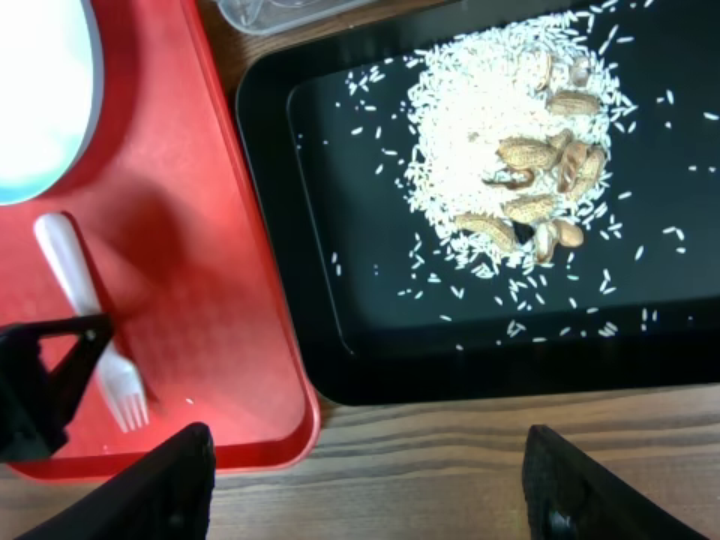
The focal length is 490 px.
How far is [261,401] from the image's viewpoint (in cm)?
32.8

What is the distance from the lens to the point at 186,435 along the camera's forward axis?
0.277 ft

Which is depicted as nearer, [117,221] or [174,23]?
[174,23]

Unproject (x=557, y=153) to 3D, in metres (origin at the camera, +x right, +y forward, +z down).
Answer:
(0.095, 0.232, -0.056)

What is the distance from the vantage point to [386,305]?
28.6 centimetres

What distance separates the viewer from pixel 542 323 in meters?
0.266

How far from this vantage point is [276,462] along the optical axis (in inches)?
12.73

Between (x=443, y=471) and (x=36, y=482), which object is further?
(x=36, y=482)

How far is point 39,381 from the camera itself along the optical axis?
251mm

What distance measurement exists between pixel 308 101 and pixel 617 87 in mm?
153

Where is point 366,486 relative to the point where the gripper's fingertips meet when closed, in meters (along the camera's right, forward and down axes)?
(0.004, 0.232, 0.111)

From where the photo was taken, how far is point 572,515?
73 millimetres

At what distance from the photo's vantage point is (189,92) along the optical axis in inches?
10.94

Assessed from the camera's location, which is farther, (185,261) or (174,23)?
(185,261)

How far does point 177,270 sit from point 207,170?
0.230 ft

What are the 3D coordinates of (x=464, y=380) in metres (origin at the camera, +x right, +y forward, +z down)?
(0.059, 0.274, 0.062)

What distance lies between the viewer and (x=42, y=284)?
0.347m

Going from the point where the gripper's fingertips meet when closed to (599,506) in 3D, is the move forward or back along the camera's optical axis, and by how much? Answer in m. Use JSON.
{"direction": "back", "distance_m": 0.030}

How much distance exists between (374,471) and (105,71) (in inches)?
11.78

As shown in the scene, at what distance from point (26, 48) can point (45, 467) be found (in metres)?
0.317

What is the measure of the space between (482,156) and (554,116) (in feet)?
0.124

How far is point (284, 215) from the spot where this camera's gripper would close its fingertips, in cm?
18.5

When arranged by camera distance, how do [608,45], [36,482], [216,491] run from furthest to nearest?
[36,482] → [216,491] → [608,45]

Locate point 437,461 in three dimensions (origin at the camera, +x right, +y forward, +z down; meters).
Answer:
(0.049, 0.308, 0.121)

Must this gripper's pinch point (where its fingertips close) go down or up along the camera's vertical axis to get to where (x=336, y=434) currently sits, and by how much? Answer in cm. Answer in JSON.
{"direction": "down", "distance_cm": 7.4}

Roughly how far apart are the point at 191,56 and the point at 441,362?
0.225 meters

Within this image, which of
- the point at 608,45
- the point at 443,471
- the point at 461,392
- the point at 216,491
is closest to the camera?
the point at 608,45
